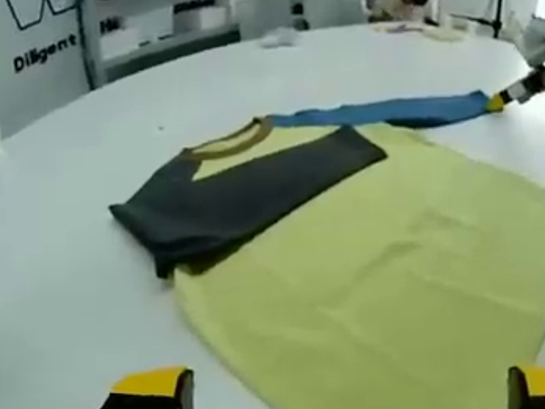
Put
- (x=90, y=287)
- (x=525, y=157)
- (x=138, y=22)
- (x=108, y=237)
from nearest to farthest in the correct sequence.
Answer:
(x=90, y=287) < (x=108, y=237) < (x=525, y=157) < (x=138, y=22)

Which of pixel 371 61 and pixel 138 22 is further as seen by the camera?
pixel 138 22

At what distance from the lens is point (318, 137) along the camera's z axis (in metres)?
0.43

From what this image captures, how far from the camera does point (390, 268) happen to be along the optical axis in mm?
240

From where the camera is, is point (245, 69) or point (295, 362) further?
point (245, 69)

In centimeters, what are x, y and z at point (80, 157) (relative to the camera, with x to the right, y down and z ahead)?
(-33.3, -8.0, 49.5)

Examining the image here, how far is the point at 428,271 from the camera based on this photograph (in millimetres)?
232

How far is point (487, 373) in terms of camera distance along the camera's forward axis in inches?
6.15

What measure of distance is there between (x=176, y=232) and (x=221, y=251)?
0.04 metres

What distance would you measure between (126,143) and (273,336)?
1.387 feet

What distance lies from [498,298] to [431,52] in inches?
38.32

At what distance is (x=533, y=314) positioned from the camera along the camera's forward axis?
180 mm

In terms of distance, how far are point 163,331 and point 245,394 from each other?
0.08 meters

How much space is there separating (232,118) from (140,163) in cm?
16.6

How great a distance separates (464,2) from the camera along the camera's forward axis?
369.7 centimetres

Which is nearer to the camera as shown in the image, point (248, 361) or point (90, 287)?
point (248, 361)

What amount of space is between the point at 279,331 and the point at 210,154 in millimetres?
264

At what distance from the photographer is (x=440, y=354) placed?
0.17 metres

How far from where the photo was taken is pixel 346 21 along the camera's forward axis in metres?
1.55

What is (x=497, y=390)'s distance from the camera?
0.477 feet

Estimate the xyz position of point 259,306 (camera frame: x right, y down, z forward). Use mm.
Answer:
(-11, 71, 229)

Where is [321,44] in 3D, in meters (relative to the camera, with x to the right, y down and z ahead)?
(0.138, -0.531, 1.010)

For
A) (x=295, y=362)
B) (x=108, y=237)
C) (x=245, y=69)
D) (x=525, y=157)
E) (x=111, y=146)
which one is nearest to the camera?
(x=295, y=362)
